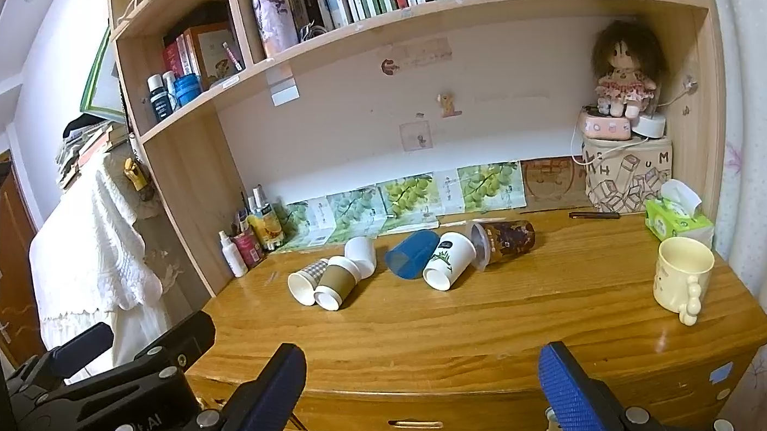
Does a push to the right in the image carry the mug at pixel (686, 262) away from or toward the frosted white cup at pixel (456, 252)? Answer in JSON. -> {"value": "away from"}
Passing an item from the spot of the frosted white cup to the spot of the mug, which image direction does it move: left or right? Answer in JSON. -> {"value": "right"}
